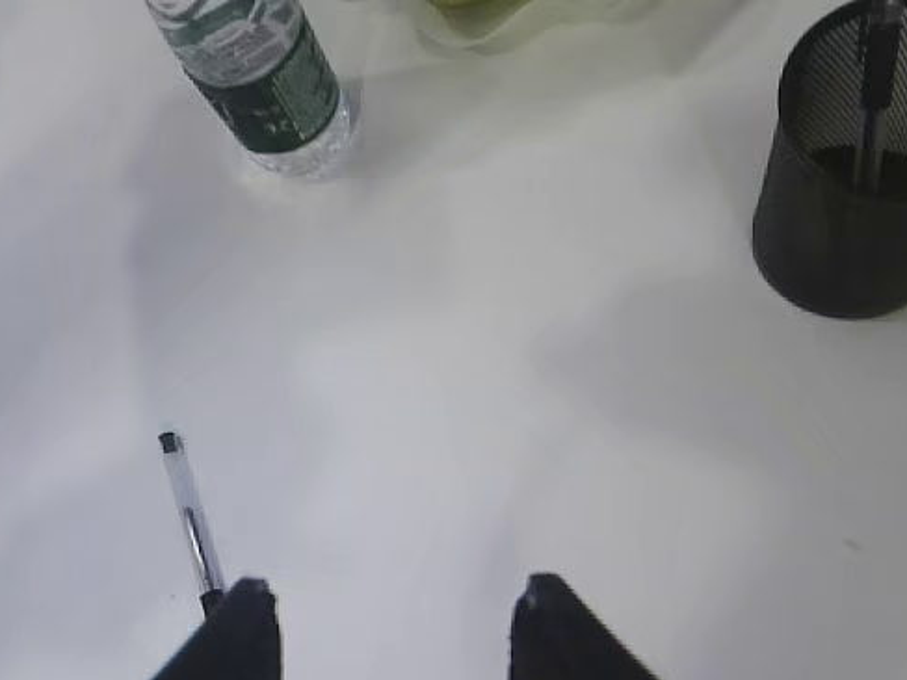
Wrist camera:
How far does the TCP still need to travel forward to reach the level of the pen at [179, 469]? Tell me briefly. Approximately 30.3 centimetres.
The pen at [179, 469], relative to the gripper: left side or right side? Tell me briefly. left
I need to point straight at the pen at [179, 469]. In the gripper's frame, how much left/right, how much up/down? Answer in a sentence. The gripper should go 10.0 centimetres left and 14.1 centimetres down.
